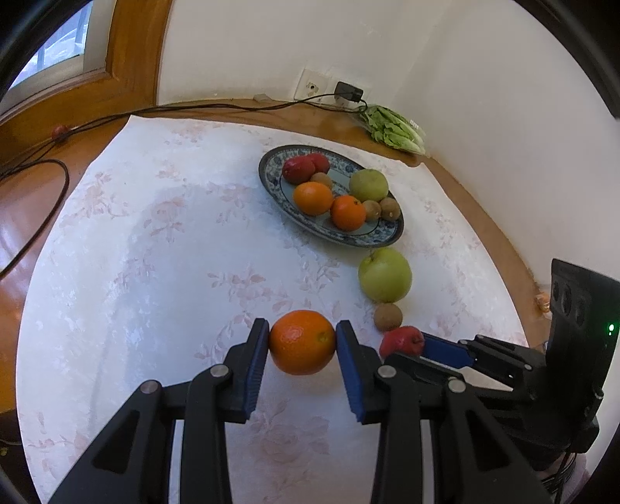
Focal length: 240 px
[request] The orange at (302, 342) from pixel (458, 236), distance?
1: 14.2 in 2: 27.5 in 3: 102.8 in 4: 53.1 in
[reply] 1: 14.2 in
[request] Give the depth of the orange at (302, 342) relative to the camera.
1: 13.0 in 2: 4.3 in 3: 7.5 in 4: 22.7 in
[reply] 2: 4.3 in
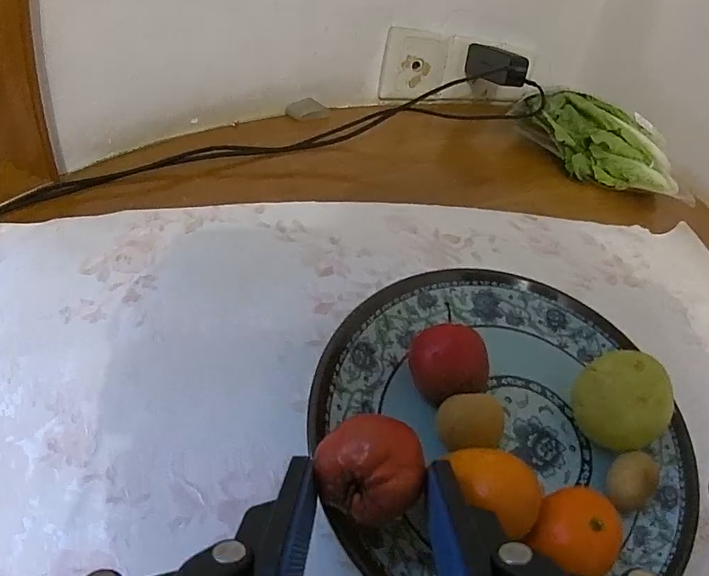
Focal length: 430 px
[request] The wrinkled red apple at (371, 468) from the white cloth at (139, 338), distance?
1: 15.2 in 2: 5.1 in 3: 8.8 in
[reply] 2: 5.1 in
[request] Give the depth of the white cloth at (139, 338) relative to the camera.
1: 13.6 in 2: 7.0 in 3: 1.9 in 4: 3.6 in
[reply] 2: 7.0 in
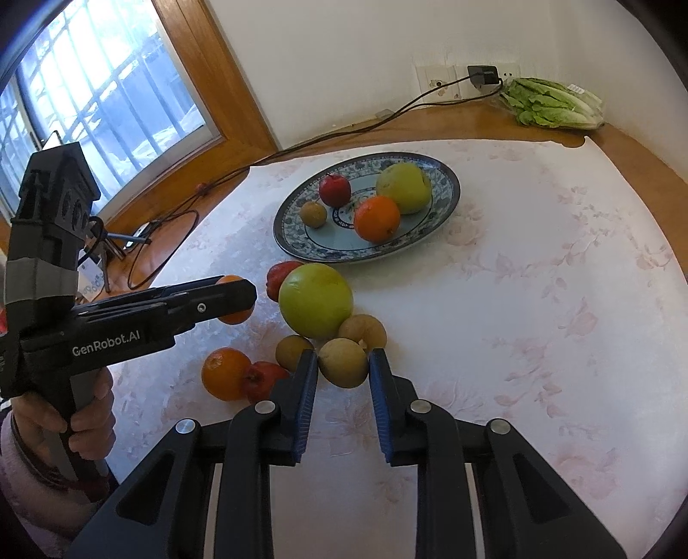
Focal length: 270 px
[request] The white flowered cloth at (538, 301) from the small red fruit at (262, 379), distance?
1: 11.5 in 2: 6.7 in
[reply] 2: 6.7 in
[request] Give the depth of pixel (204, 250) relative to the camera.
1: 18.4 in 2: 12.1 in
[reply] 2: 12.1 in
